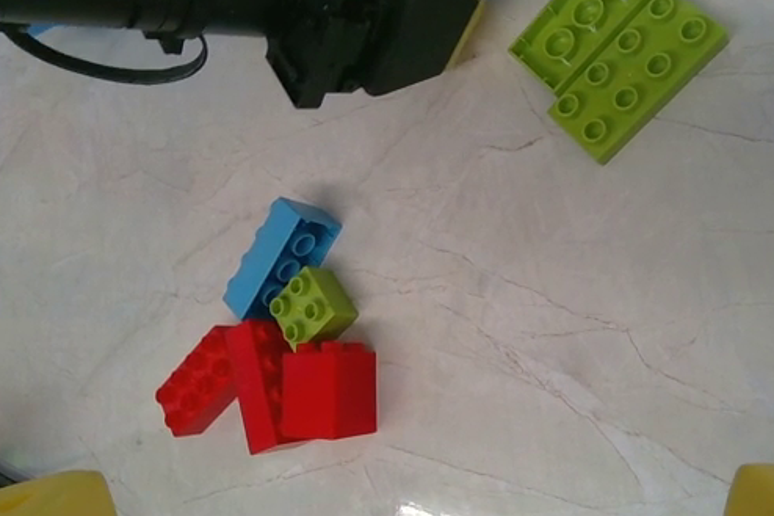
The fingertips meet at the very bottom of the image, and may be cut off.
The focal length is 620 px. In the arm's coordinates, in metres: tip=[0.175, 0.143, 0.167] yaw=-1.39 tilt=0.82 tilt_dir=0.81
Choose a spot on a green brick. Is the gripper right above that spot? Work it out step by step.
Green brick: at (635, 46)
Spot straight below the gripper: (647, 423)
Gap right in the picture ≈ 0.010 m
Gap up in the picture ≈ 0.139 m
Picture right, in the arm's axes = (cos(yaw), sin(yaw)) = (cos(-1.39), sin(-1.39)) = (0.180, -0.984)
Picture up, in the arm's axes = (-sin(yaw), cos(yaw)) = (0.984, 0.180)
Move = gap right * picture right + gap up * picture up = 0.010 * (0.180, -0.984) + 0.139 * (0.984, 0.180) = (0.139, 0.015) m
New position = tip + move = (0.175, 0.143) + (0.139, 0.015) = (0.314, 0.158) m
Length of the move = sqrt(0.139^2 + 0.015^2) = 0.140 m
Lined up (within 0.02 m)? 0.140 >= 0.02, so no
